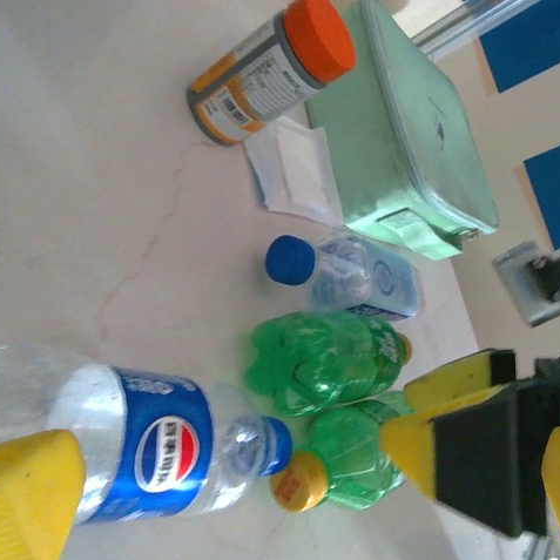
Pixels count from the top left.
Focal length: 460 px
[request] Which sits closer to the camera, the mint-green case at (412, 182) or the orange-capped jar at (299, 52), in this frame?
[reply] The orange-capped jar is nearer.
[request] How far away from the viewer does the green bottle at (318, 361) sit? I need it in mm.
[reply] 262 mm, roughly.
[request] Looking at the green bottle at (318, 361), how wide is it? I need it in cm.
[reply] Maybe 5.4 cm.
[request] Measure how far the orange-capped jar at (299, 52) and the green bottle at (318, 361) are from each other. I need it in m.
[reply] Around 0.180 m.
